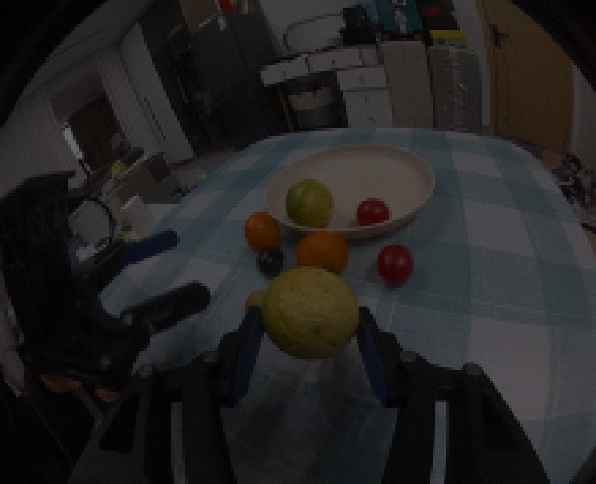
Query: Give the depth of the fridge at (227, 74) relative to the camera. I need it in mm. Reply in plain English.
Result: That's 1428 mm.
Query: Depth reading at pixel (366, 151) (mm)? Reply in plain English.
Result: The depth is 302 mm.
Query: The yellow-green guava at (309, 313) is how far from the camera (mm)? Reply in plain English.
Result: I'd say 93 mm.
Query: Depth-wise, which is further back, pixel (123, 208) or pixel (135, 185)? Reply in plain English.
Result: That would be pixel (135, 185).
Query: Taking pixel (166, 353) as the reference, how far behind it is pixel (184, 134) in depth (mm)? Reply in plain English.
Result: Close to 2077 mm.
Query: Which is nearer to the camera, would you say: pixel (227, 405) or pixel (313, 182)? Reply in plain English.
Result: Closer: pixel (227, 405)
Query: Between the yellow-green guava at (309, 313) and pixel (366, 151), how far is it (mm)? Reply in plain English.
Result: It comes to 288 mm.
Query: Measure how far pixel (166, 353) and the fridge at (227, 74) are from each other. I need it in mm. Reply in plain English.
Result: Close to 2193 mm.
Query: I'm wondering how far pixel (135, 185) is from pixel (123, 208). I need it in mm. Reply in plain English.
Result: Approximately 616 mm.
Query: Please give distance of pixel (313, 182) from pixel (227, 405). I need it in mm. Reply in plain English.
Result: About 192 mm, straight-line.
